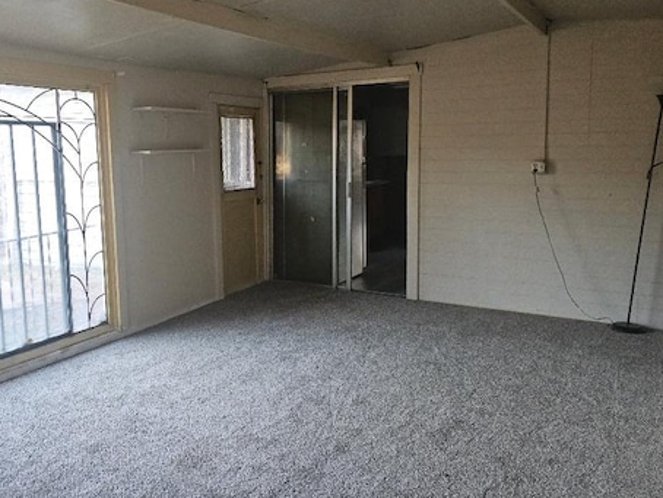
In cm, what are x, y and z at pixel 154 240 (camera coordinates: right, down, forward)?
(-143, -7, 458)

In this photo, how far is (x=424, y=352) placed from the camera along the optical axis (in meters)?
4.09

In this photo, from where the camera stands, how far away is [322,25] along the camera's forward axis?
4099 millimetres

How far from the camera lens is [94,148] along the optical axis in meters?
4.04

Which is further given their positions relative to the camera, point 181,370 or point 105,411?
point 181,370

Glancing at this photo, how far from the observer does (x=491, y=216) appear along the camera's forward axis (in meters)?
5.11

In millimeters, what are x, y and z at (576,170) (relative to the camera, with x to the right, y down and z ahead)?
(1902, -625, 4746)

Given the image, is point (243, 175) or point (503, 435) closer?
point (503, 435)

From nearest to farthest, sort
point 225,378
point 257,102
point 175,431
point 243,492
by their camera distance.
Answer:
point 243,492 < point 175,431 < point 225,378 < point 257,102

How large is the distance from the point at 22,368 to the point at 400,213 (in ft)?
18.1

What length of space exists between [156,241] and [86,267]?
64 cm

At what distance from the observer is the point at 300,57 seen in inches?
189

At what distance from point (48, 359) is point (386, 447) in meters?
2.32

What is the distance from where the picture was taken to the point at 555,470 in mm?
2651

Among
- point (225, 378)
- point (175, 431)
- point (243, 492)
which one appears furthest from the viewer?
point (225, 378)

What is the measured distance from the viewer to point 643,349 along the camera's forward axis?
4.20 m

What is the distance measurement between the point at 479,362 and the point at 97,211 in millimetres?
2856

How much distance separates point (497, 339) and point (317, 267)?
2.13 metres

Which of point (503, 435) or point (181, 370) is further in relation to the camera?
point (181, 370)

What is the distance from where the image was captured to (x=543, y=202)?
489cm

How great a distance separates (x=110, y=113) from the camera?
4048 millimetres

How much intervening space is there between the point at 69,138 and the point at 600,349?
392cm

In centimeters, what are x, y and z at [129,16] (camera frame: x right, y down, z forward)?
(-107, -123, 295)
